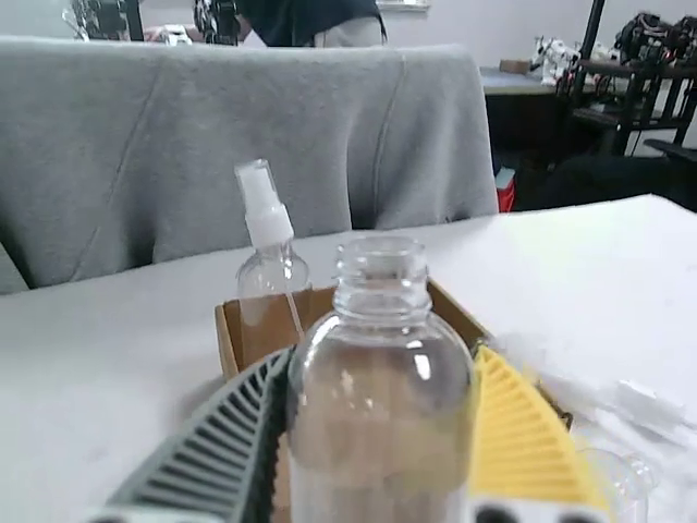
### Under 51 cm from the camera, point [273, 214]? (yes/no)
Yes

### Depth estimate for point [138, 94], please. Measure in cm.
Approximately 41.5 cm.

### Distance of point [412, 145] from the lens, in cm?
53.5 cm from the camera.

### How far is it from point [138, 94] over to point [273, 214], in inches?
Around 8.7 in, point to point.

